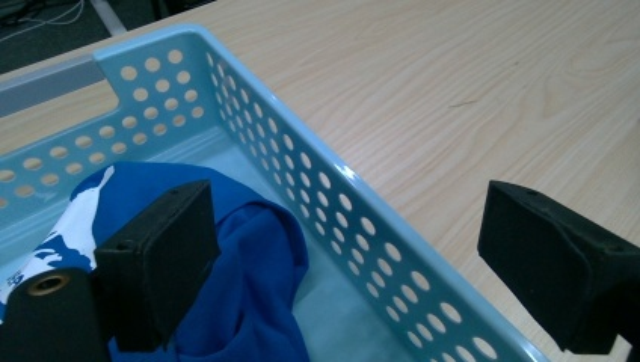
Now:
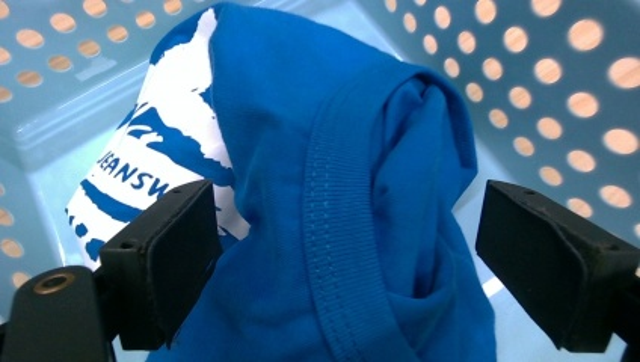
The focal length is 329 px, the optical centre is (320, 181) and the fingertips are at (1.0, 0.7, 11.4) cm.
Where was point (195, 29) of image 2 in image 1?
[102, 178]
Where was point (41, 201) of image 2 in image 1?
out of view
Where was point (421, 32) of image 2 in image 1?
[283, 171]
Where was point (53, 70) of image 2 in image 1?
out of view
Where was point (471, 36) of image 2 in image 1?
[306, 176]
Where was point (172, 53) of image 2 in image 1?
[83, 195]
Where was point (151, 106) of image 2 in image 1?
[58, 234]
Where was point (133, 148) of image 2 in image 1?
[37, 266]
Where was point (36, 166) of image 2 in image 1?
out of view
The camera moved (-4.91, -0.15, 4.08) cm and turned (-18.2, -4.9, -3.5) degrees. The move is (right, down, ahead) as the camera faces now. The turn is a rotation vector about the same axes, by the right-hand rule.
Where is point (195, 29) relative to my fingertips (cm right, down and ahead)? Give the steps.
Match in image 1: (102, 178)
Lens distortion: small
With the camera's turn undone = (102, 178) rotated by (18.2, 4.9, 3.5) degrees = (133, 60)
Disparity in x = 133 - 195 = -62 px
Pixels from centre = 133 - 320 = -187 px
Depth = (focal length × move right - pixels from centre × move ahead) / disparity = (329 × (-4.91) - (-187) × 4.08) / (-62) = (-1615.39 - (-762.96)) / (-62) = -852.43 / (-62) = 13.7 cm
Right of the camera = (x - centre x) × depth / focal length = (195 - 320) × 13.7 / 329 = -5.2 cm
Down from the camera = (y - centre y) × depth / focal length = (29 - 181) × 13.7 / 329 = -6.3 cm
Offset = (right, down, depth) - fingertips = (-5.2, -6.3, 13.7) - (1.0, 0.7, 11.4) = (-6.2, -7.0, 2.3) cm
Would the fingertips close on that exact spot? no
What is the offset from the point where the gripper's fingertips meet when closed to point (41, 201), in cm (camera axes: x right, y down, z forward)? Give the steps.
Match in image 1: out of view, so can't triangulate
Estimated depth ≈ 15.5 cm
Right of the camera ≈ -13.3 cm
Down from the camera ≈ 1.0 cm
Offset = (right, down, depth) - fingertips = (-13.3, 1.0, 15.5) - (1.0, 0.7, 11.4) = (-14.3, 0.3, 4.1) cm
Would the fingertips close on that exact spot? no
